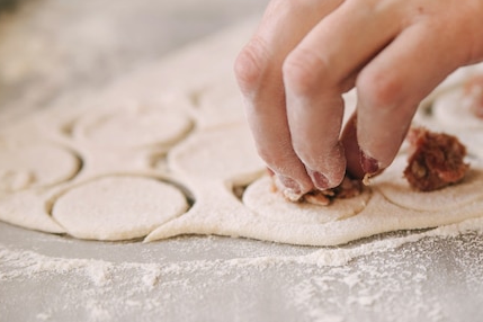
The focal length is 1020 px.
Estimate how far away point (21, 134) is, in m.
0.469
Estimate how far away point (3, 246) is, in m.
0.387
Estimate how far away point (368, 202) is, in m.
0.397
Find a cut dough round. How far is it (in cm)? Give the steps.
Location: (118, 207)
Edge pixels: (52, 214), (185, 200)
Span in the image = sqrt((185 - 52)^2 + (214 - 200)^2) = 134 px
Actual span: about 5.3 cm
Depth = focal length * actual span / span in the image = 1020 * 5.3 / 134 = 40.3 cm
